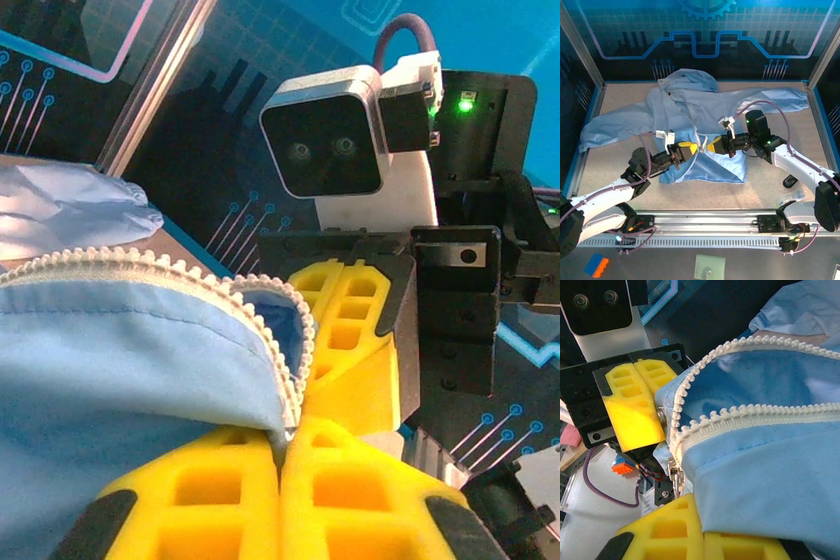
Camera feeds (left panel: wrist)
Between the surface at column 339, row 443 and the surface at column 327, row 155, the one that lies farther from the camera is the surface at column 327, row 155.
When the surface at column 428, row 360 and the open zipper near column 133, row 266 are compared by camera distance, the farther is the surface at column 428, row 360.
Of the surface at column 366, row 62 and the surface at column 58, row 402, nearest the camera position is the surface at column 58, row 402.
